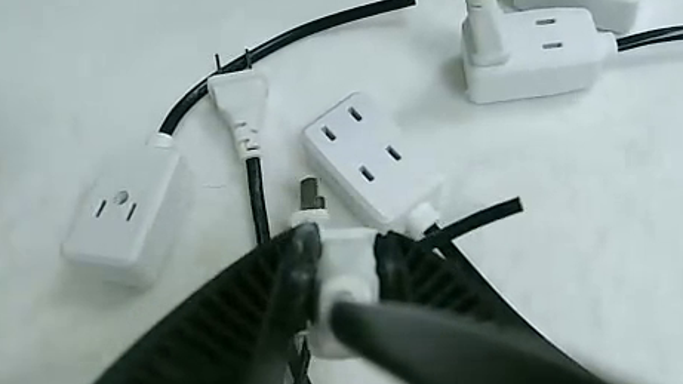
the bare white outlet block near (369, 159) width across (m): 0.030
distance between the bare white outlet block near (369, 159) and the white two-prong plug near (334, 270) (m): 0.114
